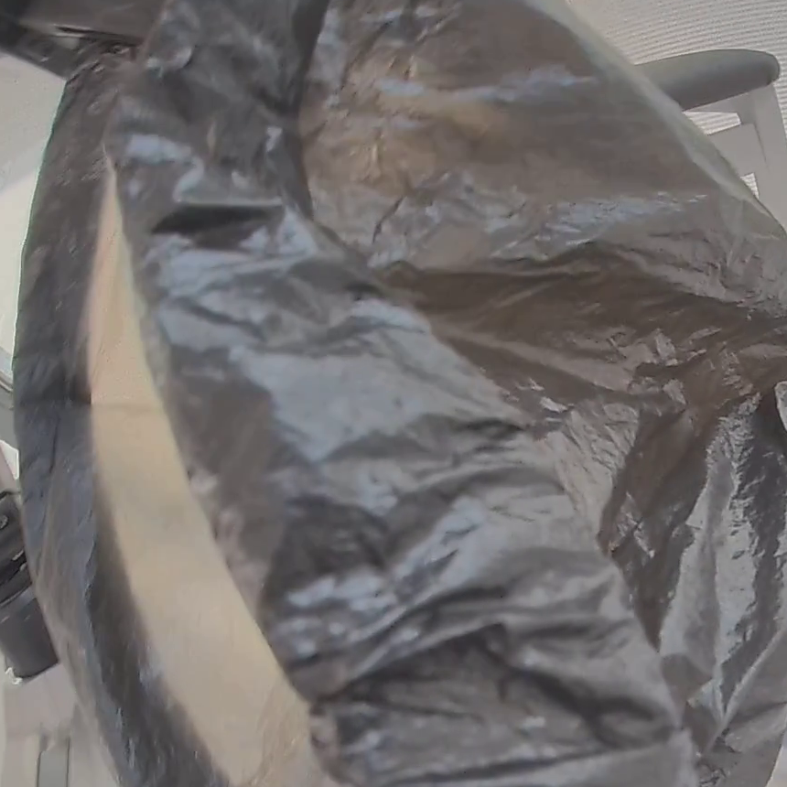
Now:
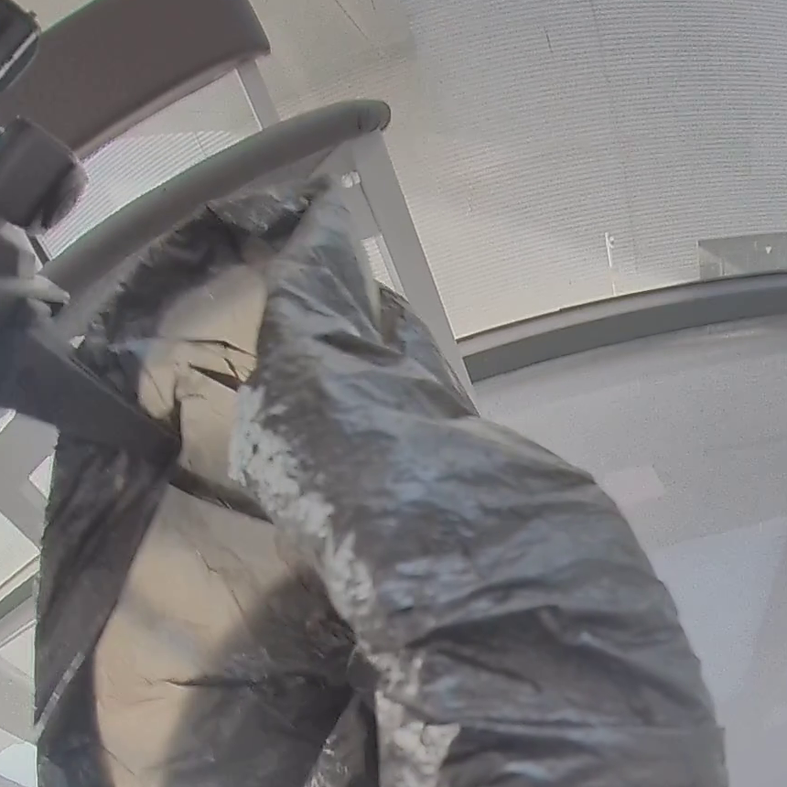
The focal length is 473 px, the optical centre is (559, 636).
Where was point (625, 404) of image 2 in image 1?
out of view
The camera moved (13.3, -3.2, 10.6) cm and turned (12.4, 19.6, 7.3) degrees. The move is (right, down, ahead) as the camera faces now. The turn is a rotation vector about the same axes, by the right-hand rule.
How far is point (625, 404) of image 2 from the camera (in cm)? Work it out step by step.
Same point in image 1: out of view, so can't triangulate
Depth by eye ≈ 67.0 cm
